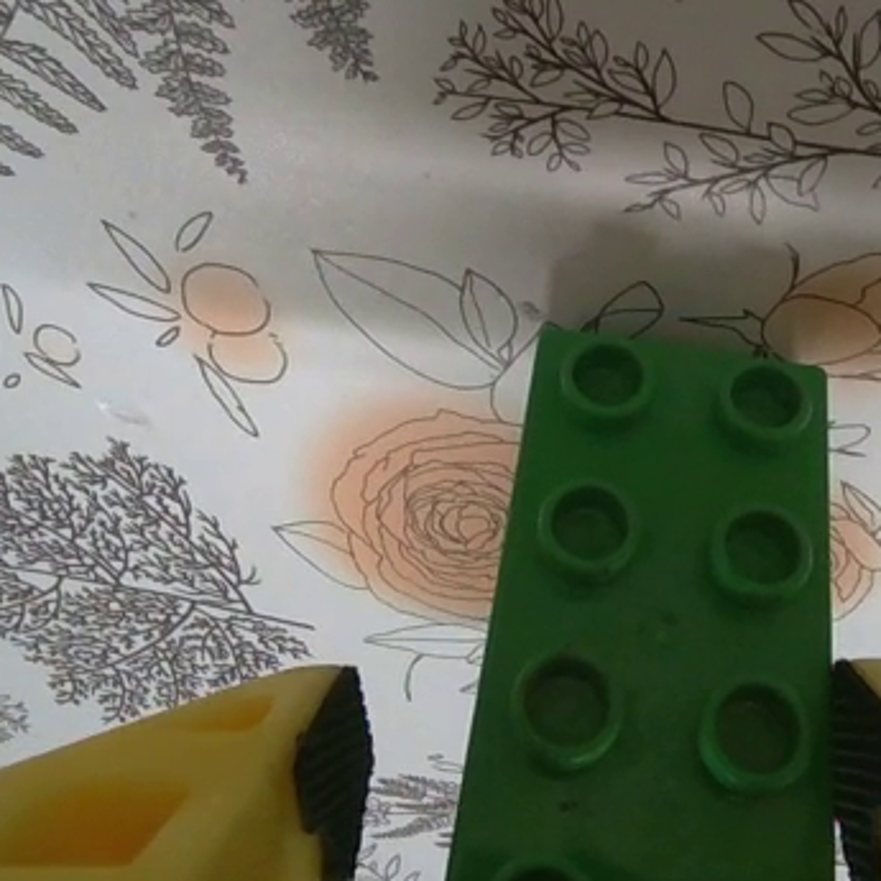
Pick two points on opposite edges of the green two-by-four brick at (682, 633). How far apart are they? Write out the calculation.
Physical size ≈ 3.2 cm
Edge pixels: (489, 633), (831, 633)
Apparent size = 831 - 489 = 342 px
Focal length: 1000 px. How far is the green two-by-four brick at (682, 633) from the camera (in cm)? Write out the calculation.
Distance = focal length * physical size / apparent size = 1000 * 3.2 / 342 = 9.4 cm
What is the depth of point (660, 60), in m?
0.098
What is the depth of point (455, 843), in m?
0.082
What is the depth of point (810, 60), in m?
0.097
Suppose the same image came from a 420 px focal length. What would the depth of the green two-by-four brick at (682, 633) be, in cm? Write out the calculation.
Distance = focal length * physical size / apparent size = 420 * 3.2 / 342 = 3.9 cm
